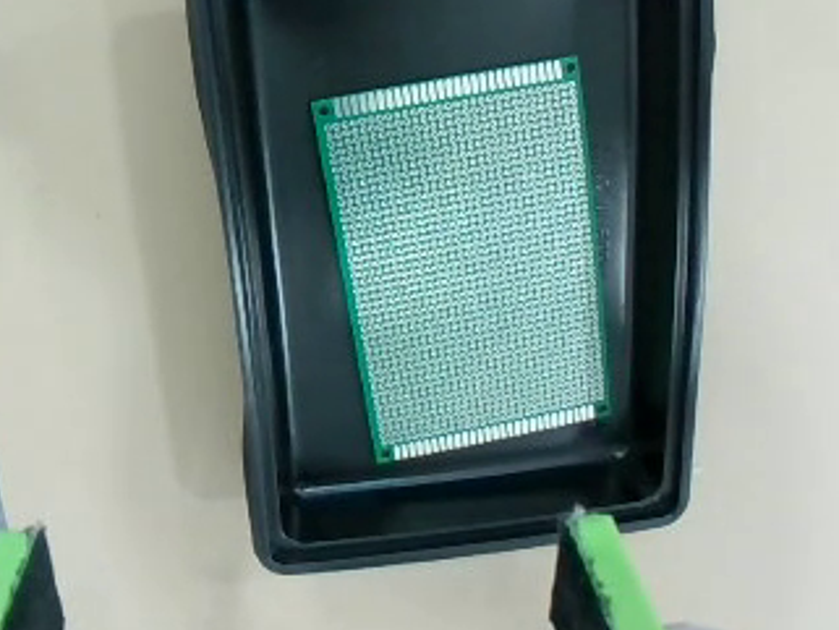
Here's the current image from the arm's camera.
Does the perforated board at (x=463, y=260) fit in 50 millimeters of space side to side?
nope
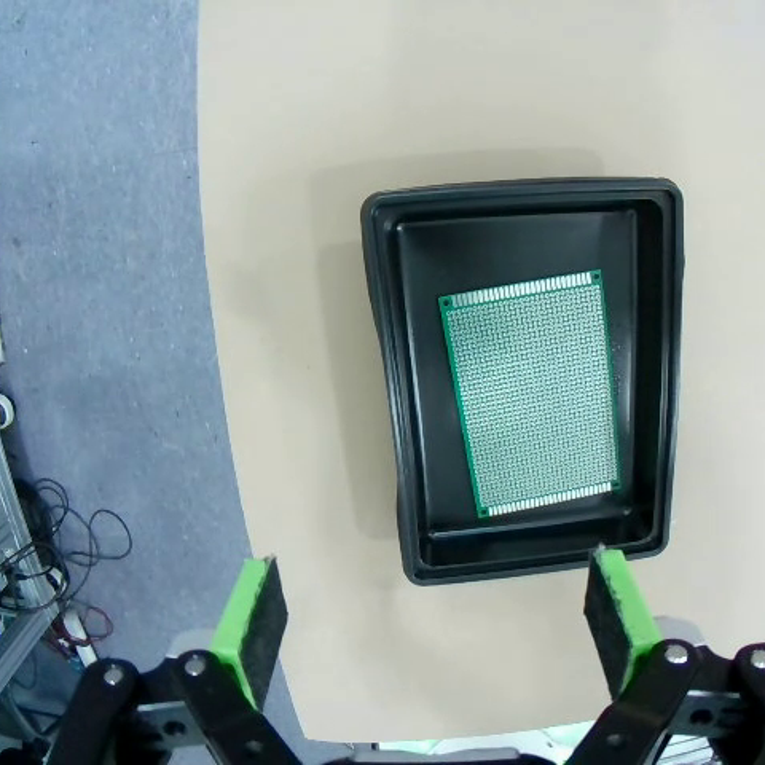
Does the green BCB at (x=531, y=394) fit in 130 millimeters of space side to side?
yep
